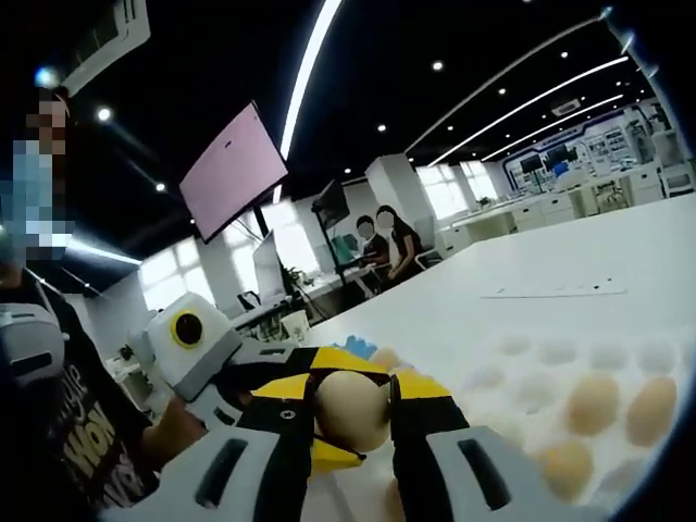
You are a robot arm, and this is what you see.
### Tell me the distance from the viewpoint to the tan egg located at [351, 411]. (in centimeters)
8.9 cm.

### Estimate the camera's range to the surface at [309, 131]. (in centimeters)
287.3 cm.

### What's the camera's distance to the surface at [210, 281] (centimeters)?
421.3 cm.

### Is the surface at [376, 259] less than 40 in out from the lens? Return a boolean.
False

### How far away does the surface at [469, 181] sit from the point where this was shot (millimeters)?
5399 mm.

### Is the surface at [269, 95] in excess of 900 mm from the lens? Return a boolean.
True

